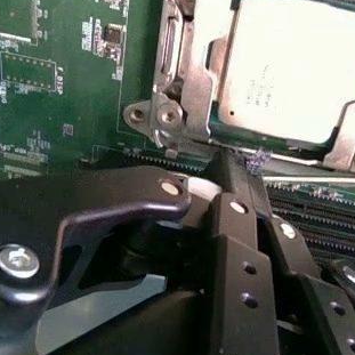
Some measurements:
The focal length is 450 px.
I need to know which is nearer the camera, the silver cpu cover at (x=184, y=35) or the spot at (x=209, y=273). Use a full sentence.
Weighing the silver cpu cover at (x=184, y=35) against the spot at (x=209, y=273) for camera distance, the nearer is the spot at (x=209, y=273).
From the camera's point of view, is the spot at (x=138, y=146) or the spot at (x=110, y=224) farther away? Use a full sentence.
In this photo, of the spot at (x=110, y=224) and the spot at (x=138, y=146), the more distant one is the spot at (x=138, y=146).
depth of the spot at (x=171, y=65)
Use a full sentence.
The camera is separated from the spot at (x=171, y=65) by 147 millimeters.
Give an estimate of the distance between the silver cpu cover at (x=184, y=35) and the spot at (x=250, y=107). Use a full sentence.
The estimated distance from the spot at (x=250, y=107) to the silver cpu cover at (x=184, y=35) is 30 millimeters.
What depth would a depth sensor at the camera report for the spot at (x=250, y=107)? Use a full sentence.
The spot at (x=250, y=107) lies at roughly 147 millimeters from the camera.
